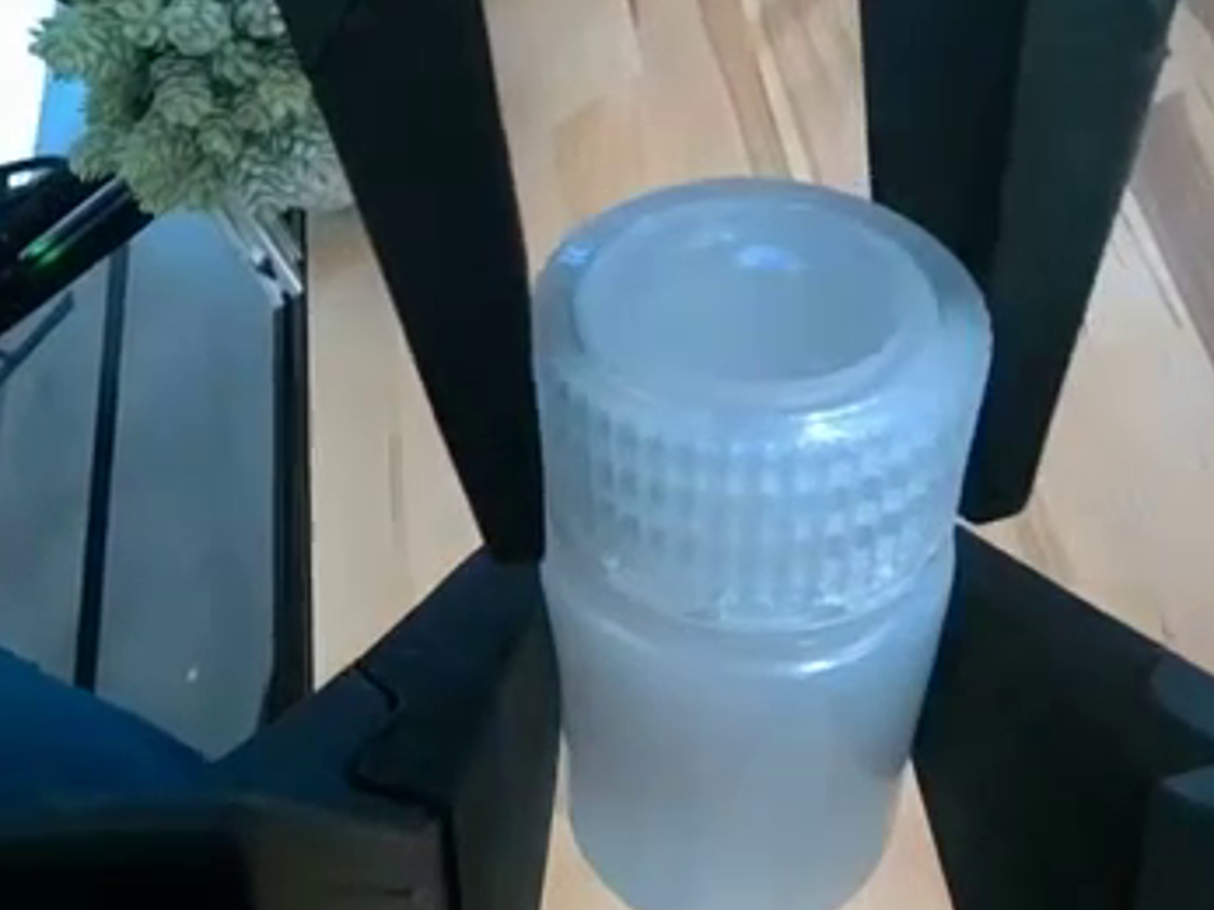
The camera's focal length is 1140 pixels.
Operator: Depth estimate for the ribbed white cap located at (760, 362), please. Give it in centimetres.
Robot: 7.6 cm
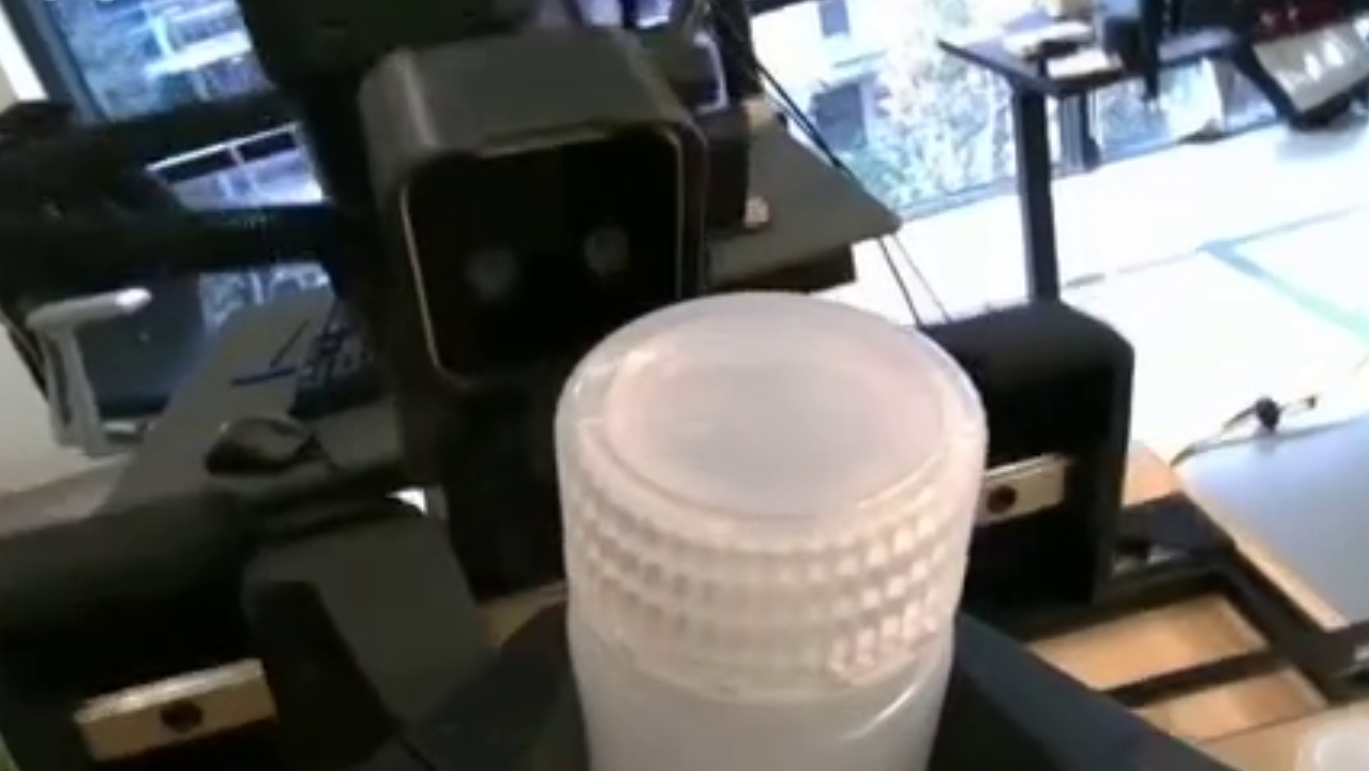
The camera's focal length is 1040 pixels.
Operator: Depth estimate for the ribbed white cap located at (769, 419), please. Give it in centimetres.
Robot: 7.9 cm
